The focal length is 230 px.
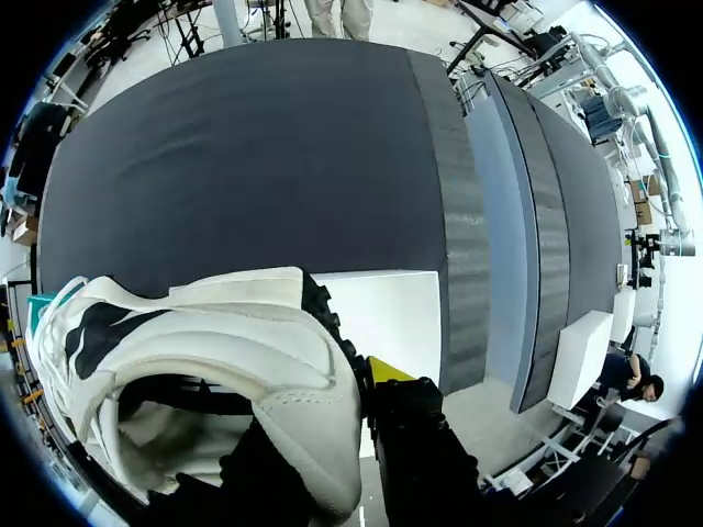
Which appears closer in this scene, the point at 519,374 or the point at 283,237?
the point at 283,237

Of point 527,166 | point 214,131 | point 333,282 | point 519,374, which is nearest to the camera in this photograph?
point 333,282

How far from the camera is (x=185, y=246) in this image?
0.376 meters

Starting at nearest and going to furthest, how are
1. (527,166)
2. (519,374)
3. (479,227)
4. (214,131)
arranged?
(214,131), (479,227), (527,166), (519,374)

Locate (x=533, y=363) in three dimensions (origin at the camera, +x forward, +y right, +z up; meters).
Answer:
(0.546, 0.615, -0.318)

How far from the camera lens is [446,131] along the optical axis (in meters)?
0.467

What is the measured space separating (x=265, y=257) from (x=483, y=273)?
0.480m

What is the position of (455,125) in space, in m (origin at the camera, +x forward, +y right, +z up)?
(0.472, 0.274, 0.372)

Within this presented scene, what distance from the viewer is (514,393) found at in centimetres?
59.2

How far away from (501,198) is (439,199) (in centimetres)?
40.6

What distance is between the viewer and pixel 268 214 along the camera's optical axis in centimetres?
40.4

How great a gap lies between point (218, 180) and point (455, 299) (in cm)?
55.7

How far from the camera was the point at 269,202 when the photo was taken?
404mm

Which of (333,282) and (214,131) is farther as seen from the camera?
(214,131)

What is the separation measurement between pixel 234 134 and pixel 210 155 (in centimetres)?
6.7

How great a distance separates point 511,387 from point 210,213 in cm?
104.2

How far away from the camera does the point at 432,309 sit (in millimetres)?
305

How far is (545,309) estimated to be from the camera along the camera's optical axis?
541 mm

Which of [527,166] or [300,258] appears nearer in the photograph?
[300,258]

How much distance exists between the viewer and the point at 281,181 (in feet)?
1.335

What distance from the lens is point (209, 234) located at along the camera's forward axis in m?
0.385

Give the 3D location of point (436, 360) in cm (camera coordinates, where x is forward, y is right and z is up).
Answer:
(31.1, 13.0, -13.7)

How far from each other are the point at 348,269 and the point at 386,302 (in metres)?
0.150
